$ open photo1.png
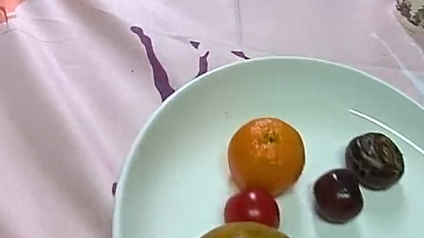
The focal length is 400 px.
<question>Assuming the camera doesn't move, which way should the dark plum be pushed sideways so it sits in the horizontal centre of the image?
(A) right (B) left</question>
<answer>B</answer>
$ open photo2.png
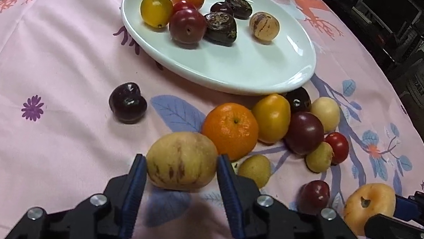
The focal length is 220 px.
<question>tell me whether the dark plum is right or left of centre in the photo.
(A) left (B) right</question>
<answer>A</answer>
